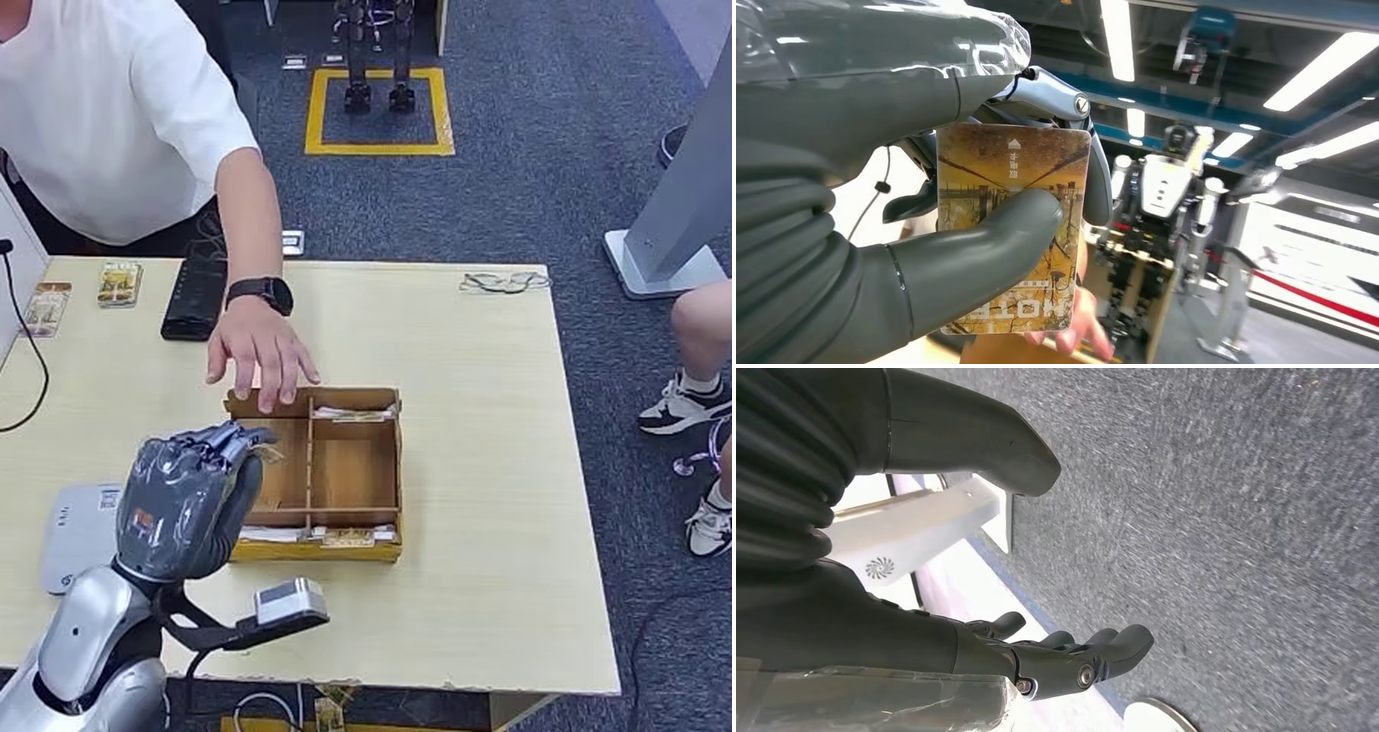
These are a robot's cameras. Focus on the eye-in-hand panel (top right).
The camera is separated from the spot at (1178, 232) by 7 feet.
